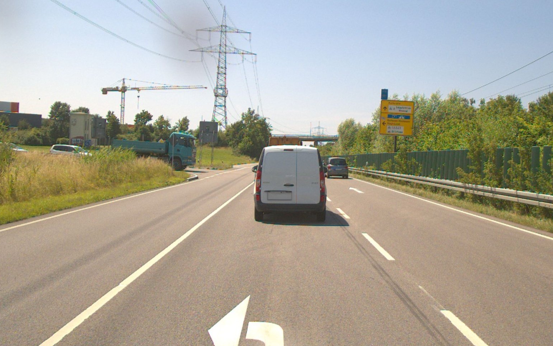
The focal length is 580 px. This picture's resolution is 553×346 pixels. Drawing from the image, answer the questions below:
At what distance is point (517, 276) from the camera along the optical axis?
7.59 meters

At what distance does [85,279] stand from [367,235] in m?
5.90

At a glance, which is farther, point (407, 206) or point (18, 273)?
point (407, 206)

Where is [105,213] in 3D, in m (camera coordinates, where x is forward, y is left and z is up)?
(15.51, 4.53, -1.02)

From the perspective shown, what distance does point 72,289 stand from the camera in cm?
685

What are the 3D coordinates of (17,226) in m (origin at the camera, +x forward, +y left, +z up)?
(12.66, 5.56, -1.09)

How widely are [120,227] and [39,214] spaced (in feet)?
11.2

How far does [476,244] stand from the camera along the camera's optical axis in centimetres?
1053

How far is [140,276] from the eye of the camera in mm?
7587

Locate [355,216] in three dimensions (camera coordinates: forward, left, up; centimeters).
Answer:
(1536, -210, -111)

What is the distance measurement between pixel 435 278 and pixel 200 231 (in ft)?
19.4

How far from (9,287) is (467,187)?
17.1 meters

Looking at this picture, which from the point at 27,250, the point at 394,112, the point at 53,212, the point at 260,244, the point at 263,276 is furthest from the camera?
the point at 394,112

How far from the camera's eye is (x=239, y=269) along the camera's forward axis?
8049 mm

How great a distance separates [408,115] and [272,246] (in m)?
34.4

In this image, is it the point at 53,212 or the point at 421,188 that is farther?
the point at 421,188

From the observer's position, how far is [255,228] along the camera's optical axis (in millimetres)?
12634

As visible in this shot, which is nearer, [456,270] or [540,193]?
[456,270]

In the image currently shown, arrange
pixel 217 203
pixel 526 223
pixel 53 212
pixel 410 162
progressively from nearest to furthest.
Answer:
pixel 526 223 → pixel 53 212 → pixel 217 203 → pixel 410 162

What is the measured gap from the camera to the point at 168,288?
23.1ft

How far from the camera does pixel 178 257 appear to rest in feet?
29.3

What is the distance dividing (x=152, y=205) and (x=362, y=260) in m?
10.7

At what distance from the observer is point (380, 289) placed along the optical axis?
272 inches
